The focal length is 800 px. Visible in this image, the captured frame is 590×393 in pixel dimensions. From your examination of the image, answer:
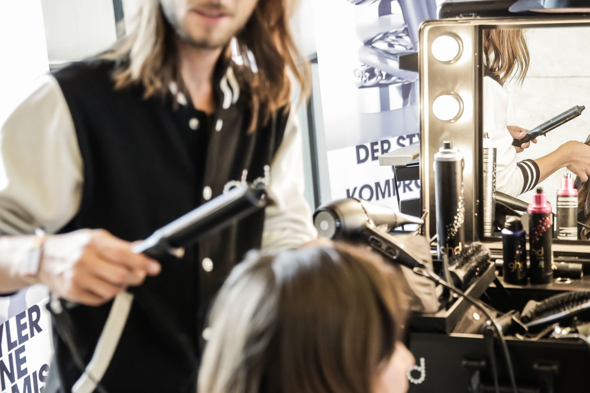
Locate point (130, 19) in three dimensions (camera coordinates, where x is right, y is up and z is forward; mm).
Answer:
(-207, 224, 1015)

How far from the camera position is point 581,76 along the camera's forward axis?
1433 millimetres

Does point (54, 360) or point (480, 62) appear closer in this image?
point (54, 360)

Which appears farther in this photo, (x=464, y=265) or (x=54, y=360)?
(x=464, y=265)

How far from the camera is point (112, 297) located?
96cm

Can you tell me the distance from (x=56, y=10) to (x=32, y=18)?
477 millimetres

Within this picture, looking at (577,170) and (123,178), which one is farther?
(577,170)

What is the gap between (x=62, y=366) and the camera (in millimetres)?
969

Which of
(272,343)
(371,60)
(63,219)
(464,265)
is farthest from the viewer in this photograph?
(371,60)

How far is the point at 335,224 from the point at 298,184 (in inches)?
6.0

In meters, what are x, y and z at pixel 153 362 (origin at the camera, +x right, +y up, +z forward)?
(-0.17, -0.20, 0.98)

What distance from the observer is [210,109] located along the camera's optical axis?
3.37 feet

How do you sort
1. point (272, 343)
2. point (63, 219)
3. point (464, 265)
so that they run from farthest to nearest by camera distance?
point (464, 265)
point (63, 219)
point (272, 343)

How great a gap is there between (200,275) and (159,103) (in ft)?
0.71

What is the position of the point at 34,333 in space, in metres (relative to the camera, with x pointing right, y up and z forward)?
(-0.65, -0.34, 2.02)

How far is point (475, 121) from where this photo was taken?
4.96ft

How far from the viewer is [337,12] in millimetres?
3054

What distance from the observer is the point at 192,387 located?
3.28ft

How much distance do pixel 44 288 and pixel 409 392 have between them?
3.96 ft

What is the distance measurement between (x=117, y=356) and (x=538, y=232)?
74 cm

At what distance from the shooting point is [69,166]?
0.92 meters

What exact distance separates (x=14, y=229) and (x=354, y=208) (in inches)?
22.3

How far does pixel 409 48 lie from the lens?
3.13m
